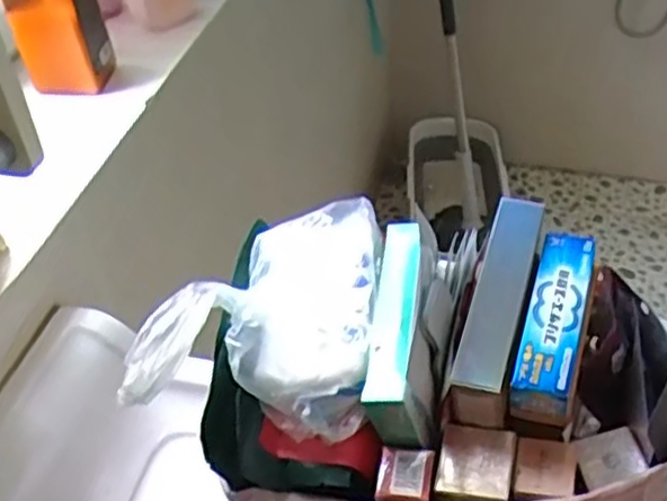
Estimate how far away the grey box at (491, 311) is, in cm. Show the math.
Endpoints: (519, 199), (472, 424)
Physical span ≈ 13.5 cm
Apparent span = √((519 - 472)² + (424 - 199)²) = 230 px
Focal length ≈ 780 px
Depth = focal length · physical span / apparent span = 780 · 13.5 / 230 = 45.8 cm
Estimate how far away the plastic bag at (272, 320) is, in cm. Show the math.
Endpoints: (125, 358), (368, 358)
Physical span ≈ 13.9 cm
Apparent span = 368 - 125 = 243 px
Depth = focal length · physical span / apparent span = 780 · 13.9 / 243 = 44.6 cm
